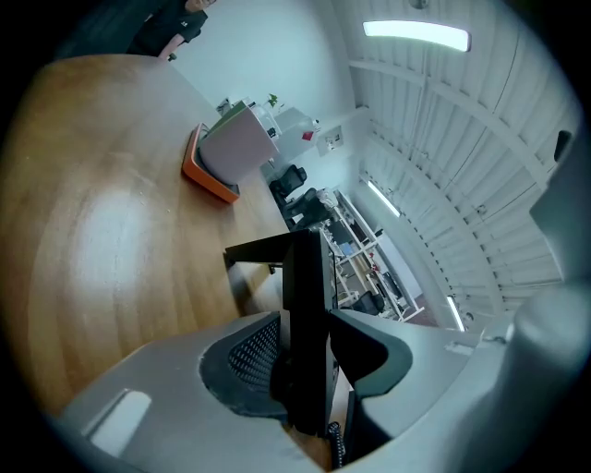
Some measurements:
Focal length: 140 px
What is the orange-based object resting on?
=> The orange-based object is resting on the wooden table.
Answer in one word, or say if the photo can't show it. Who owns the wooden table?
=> Can't tell; the photo doesn't show who owns it.
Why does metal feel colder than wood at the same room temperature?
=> Metal conducts heat away from your skin faster than wood does.
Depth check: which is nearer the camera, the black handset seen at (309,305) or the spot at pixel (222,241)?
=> The black handset seen at (309,305).
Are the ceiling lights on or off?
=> The ceiling lights are on.
